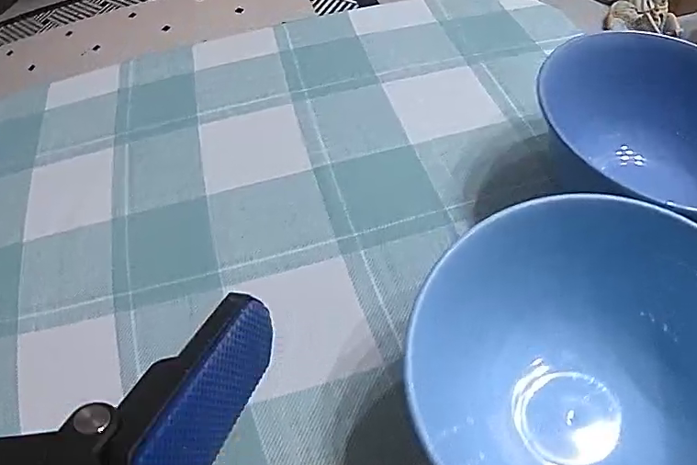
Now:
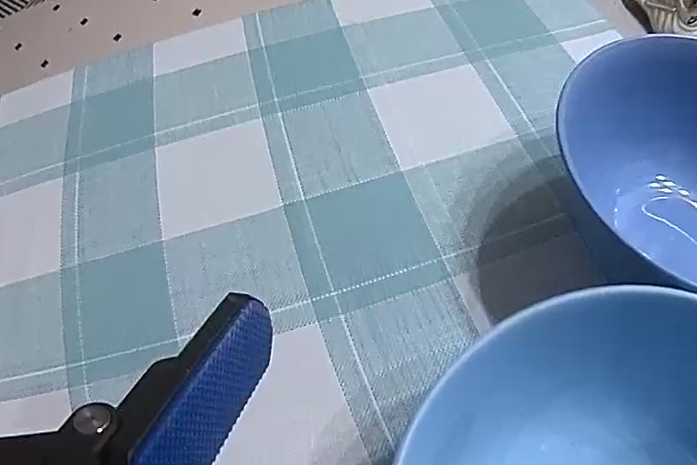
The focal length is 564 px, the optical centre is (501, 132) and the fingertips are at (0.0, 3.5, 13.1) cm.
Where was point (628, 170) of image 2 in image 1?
[601, 140]
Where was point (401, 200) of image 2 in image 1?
[411, 165]
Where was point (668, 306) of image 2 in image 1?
[628, 214]
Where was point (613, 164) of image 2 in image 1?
[588, 133]
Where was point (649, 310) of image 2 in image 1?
[613, 218]
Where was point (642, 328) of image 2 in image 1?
[609, 236]
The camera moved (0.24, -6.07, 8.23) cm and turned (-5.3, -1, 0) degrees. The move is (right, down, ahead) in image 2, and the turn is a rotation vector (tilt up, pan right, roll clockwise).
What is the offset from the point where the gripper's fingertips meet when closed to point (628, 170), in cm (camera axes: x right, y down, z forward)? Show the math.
Same point in image 1: (601, 140)
Lens distortion: small
Corrected for the turn = (601, 140) rotated by (5.3, 1, 0) degrees = (612, 88)
Parallax in y = 88 - 170 = -82 px
Pixels from centre = 88 - 132 = -44 px
Depth = (focal length * move down - pixels from centre * move ahead) / parallax = (564 * (-6.07) - (-44) * 8.23) / (-82) = (-3423.48 - (-362.12)) / (-82) = -3061.36 / (-82) = 37.3 cm
Right of the camera: about 8.6 cm
Down from the camera: about 2.6 cm
From the fingertips = (right, down, depth) - fingertips = (8.6, 2.6, 37.3) - (0.0, 3.5, 13.1) = (8.6, -0.9, 24.2) cm
Is that point where the fingertips would close? no
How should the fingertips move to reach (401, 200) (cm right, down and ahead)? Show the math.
Same point in image 1: (411, 165)
Lens distortion: small
Corrected for the turn = (411, 165) rotated by (5.3, 1, 0) degrees = (421, 113)
Parallax in y = 113 - 200 = -87 px
Pixels from centre = 113 - 132 = -19 px
Depth = (focal length * move down - pixels from centre * move ahead) / parallax = (564 * (-6.07) - (-19) * 8.23) / (-87) = (-3423.48 - (-156.37)) / (-87) = -3267.11 / (-87) = 37.6 cm
Right of the camera = (x - centre x) * depth / focal length = (401 - 501) * 37.6 / 564 = -6.7 cm
Down from the camera = (y - centre y) * depth / focal length = (200 - 132) * 37.6 / 564 = 4.5 cm
From the fingertips = (right, down, depth) - fingertips = (-6.7, 4.5, 37.6) - (0.0, 3.5, 13.1) = (-6.7, 1.0, 24.5) cm
Is that point where the fingertips would close? no
